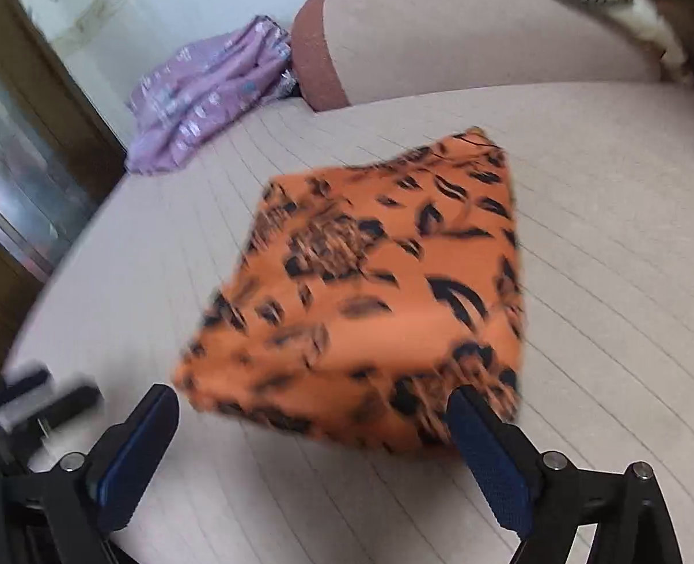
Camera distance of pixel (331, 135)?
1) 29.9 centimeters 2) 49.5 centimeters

2

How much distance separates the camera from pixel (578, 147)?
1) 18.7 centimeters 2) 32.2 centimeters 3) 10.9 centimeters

2

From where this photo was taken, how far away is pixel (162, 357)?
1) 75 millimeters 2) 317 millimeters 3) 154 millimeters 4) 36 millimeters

2

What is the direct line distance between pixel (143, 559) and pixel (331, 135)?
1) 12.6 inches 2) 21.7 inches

2

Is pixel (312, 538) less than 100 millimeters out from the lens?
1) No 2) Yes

1

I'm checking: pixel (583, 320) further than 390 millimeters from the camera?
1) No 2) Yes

1

